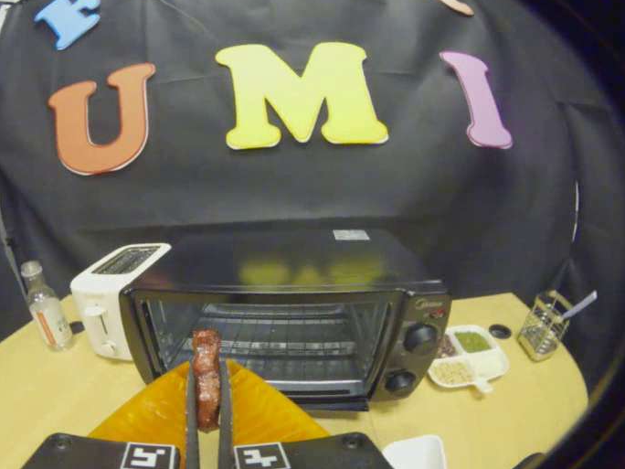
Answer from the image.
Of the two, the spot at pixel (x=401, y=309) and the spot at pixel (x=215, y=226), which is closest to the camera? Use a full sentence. Between the spot at pixel (x=401, y=309) and the spot at pixel (x=215, y=226), the one closer to the camera is the spot at pixel (x=401, y=309).
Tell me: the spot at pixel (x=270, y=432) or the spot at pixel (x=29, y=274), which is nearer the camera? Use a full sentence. Of the spot at pixel (x=270, y=432) and the spot at pixel (x=29, y=274), the one in front from the camera's view is the spot at pixel (x=270, y=432).
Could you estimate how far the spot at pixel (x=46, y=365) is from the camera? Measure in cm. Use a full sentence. The spot at pixel (x=46, y=365) lies at roughly 29.0 centimetres from the camera.
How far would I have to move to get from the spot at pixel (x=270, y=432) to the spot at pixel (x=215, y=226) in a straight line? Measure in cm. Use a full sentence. Between the spot at pixel (x=270, y=432) and the spot at pixel (x=215, y=226), the distance is 58.1 centimetres.
